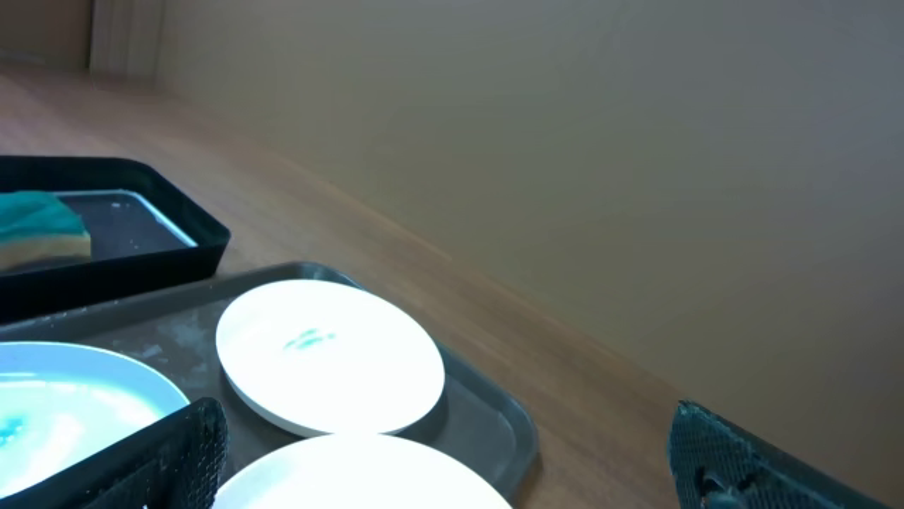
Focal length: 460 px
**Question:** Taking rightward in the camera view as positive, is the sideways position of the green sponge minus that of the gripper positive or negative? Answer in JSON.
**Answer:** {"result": "negative"}

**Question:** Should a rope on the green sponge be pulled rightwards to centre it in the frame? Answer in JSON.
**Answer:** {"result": "yes"}

